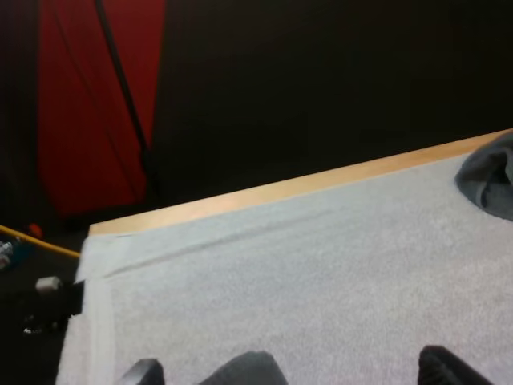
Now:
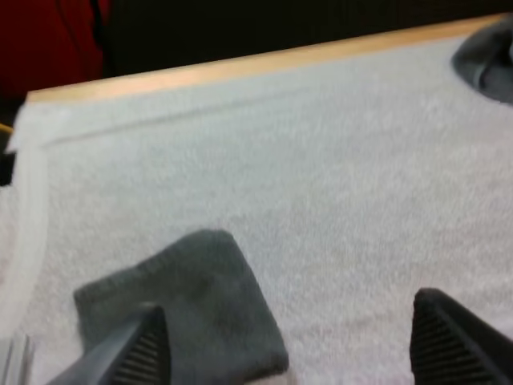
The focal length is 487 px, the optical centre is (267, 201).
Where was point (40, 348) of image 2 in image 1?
out of view
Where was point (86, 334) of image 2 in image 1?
out of view
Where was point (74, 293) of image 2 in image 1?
out of view
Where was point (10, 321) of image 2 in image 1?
out of view
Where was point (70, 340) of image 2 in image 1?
out of view
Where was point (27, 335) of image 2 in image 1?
out of view
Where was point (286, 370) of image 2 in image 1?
out of view
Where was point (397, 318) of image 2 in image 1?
out of view
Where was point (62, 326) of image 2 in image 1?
out of view
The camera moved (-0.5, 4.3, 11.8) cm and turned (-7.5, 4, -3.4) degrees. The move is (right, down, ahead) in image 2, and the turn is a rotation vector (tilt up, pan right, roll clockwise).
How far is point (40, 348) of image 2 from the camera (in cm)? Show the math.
In image 1: out of view, so can't triangulate
Depth ≈ 34.4 cm
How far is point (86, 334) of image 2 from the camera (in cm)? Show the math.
In image 1: out of view, so can't triangulate
Depth ≈ 34.7 cm
